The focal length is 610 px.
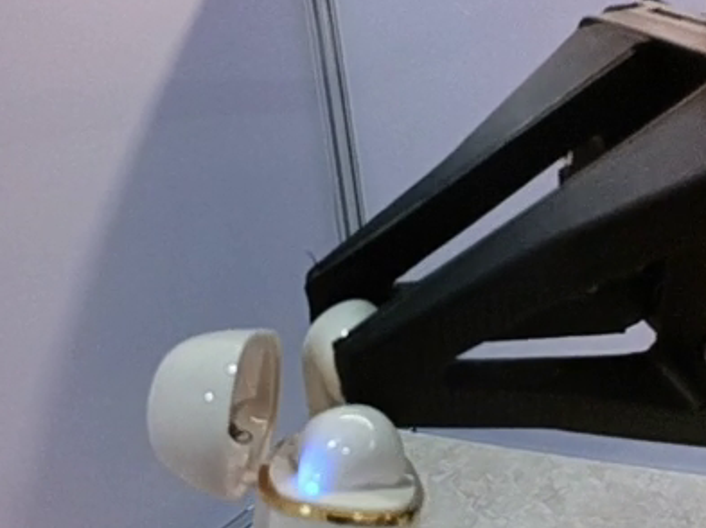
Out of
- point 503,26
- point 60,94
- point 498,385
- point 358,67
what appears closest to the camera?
point 498,385

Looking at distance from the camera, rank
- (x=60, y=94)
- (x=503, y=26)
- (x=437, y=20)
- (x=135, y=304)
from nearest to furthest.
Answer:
(x=60, y=94) < (x=135, y=304) < (x=503, y=26) < (x=437, y=20)

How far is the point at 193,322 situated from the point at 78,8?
0.36 metres

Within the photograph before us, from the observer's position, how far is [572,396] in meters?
0.09

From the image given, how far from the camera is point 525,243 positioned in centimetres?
8.1

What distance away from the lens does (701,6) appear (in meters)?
0.58

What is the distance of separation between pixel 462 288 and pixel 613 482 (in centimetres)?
70.0

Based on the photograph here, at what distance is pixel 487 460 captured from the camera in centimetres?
75.8

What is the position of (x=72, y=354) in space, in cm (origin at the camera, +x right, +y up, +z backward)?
(-26.6, -8.4, -53.5)

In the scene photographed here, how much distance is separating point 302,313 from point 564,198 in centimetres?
75.8

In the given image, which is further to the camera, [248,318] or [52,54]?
[248,318]

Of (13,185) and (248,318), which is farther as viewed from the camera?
(248,318)

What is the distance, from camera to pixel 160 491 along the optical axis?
617mm

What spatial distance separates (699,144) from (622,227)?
0.02m

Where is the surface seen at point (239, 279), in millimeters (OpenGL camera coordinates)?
(-136, -18, -729)

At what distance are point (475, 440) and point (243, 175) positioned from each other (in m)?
0.48

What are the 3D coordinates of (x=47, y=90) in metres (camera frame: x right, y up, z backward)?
(-0.283, 0.167, -0.510)

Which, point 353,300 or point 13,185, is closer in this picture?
point 353,300

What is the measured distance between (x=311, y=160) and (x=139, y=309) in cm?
34.8

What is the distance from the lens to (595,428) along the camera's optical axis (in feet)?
0.31

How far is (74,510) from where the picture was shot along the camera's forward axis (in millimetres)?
525

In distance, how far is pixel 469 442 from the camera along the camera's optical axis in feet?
2.66

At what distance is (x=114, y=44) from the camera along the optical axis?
1.872ft
